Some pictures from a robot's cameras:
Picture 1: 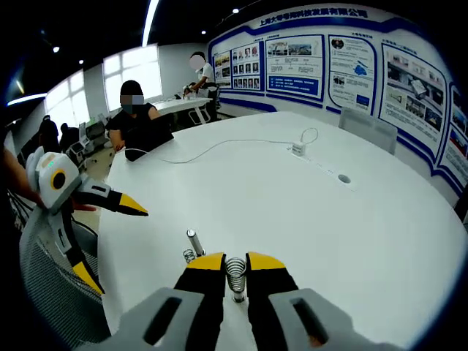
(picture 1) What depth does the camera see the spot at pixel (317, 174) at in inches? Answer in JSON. {"answer_in": 14.5}
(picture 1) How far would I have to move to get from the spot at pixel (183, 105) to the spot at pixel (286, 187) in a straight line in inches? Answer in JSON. {"answer_in": 78.7}
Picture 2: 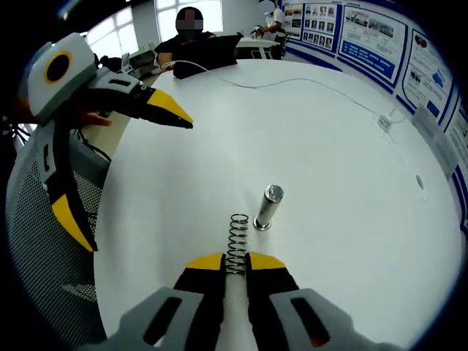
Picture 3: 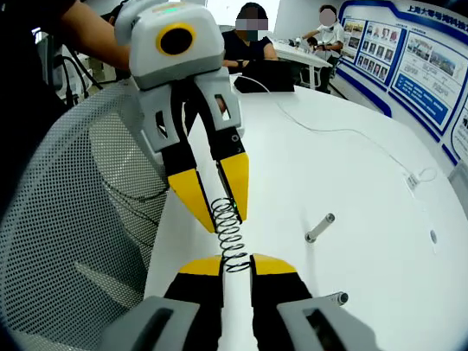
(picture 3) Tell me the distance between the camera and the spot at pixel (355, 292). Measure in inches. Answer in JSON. {"answer_in": 6.7}
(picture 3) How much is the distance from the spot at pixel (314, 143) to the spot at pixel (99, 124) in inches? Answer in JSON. {"answer_in": 16.2}
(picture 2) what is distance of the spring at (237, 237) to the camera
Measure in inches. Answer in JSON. {"answer_in": 5.1}
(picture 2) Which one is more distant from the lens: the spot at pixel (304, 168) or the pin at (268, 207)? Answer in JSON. {"answer": "spot at pixel (304, 168)"}
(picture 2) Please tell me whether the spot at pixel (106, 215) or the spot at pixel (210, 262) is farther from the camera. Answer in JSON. {"answer": "spot at pixel (106, 215)"}
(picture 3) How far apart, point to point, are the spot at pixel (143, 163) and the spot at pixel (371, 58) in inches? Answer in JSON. {"answer_in": 142.0}
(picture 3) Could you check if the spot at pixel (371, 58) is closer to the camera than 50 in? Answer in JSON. {"answer": false}
